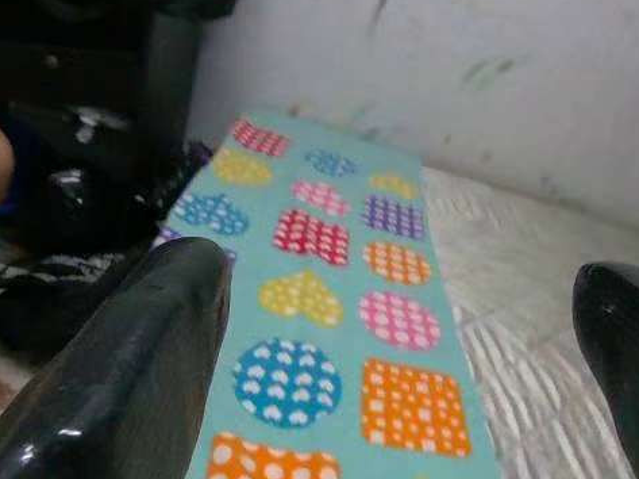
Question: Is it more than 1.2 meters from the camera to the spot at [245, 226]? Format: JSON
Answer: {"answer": false}

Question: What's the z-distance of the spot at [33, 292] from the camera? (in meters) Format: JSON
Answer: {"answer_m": 1.050}

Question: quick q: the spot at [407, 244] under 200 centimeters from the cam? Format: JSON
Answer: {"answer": true}

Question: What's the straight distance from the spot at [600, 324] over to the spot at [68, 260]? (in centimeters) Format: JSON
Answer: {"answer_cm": 111.5}

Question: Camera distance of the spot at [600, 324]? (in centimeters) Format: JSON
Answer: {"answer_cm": 8.8}

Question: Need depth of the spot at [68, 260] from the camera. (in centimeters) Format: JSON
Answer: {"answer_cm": 107.8}

